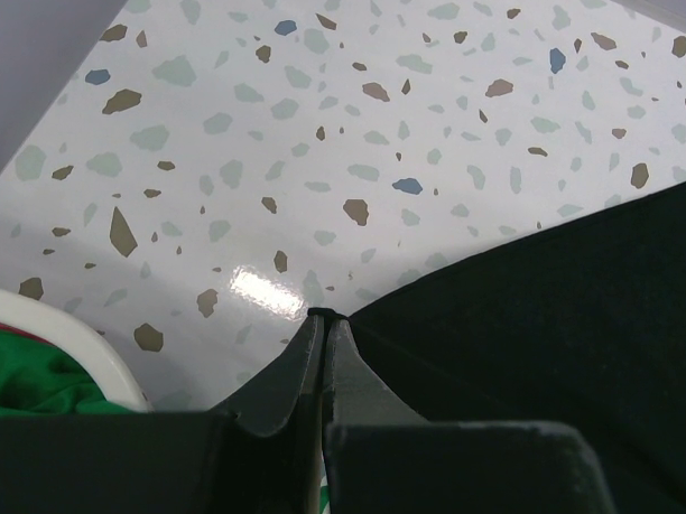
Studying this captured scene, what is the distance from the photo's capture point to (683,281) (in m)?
0.276

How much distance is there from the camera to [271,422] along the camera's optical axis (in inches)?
2.63

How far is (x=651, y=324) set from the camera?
27.0cm

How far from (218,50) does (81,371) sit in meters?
0.228

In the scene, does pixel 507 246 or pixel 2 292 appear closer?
pixel 2 292

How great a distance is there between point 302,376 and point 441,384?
0.599ft

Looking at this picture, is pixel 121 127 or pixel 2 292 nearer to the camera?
pixel 2 292

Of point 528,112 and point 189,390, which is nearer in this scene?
point 189,390

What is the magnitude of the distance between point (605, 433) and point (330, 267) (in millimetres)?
193

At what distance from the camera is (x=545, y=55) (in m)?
0.317

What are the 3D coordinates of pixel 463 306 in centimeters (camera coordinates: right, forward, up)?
(7.4, 26.6, -3.0)

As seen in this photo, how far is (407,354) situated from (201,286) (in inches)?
5.12

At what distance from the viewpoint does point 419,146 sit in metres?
0.294

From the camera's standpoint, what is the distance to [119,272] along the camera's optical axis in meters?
0.264

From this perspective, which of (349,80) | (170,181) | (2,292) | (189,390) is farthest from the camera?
(349,80)

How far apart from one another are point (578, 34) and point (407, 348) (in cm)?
27.1

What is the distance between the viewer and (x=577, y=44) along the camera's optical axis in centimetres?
32.1

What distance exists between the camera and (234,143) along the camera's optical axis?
0.942 ft

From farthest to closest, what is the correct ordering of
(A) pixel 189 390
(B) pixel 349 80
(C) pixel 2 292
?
(B) pixel 349 80, (A) pixel 189 390, (C) pixel 2 292

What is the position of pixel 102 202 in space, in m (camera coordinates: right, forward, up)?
(-0.150, 0.273, 0.034)

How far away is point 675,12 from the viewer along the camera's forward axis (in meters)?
0.334

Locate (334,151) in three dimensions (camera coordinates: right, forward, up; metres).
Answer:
(-0.005, 0.290, 0.070)

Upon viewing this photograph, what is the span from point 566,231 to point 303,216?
0.564ft
